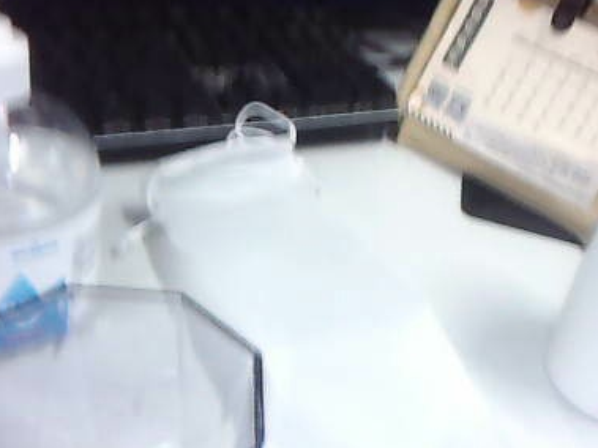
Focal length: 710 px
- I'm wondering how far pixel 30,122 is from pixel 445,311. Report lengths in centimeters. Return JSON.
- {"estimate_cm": 22.8}
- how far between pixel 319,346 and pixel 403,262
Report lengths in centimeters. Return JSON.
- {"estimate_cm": 10.2}
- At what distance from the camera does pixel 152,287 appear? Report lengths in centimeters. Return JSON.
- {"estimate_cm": 37.0}
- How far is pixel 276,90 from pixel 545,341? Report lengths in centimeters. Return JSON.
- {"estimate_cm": 24.6}
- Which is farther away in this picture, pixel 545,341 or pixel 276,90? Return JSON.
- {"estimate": "pixel 276,90"}
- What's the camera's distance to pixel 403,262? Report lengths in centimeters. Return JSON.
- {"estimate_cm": 42.5}
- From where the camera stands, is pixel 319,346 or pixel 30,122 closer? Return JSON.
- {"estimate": "pixel 30,122"}
